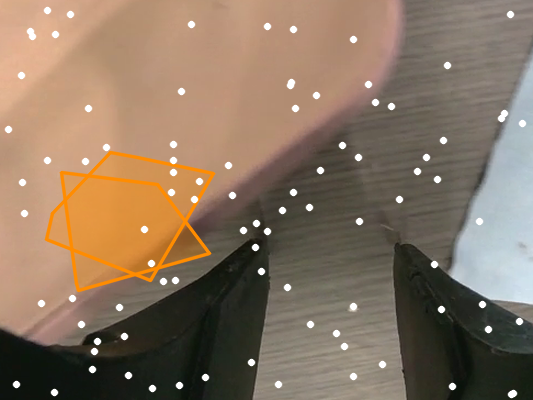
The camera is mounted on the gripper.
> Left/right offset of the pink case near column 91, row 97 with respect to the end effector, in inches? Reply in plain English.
The lateral shift required before the jaws line up with the pink case near column 91, row 97 is 2.4 inches left.
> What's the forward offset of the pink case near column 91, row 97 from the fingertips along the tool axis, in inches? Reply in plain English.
The approach depth from the fingertips to the pink case near column 91, row 97 is about 0.7 inches.
